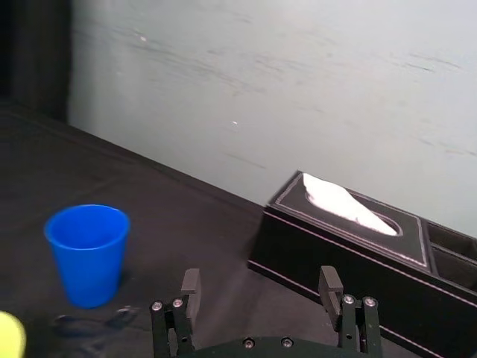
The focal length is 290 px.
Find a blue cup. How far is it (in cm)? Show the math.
Location: (86, 235)
Endpoints: (79, 206), (112, 296)
Span in pixels = √((112 - 79)² + (296 - 206)²) = 96 px
Real span ≈ 9.3 cm
Depth = focal length × real span / span in pixels = 290 × 9.3 / 96 = 28.1 cm
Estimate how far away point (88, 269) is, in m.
0.24
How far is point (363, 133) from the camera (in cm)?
63.4
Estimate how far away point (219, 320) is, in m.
0.29
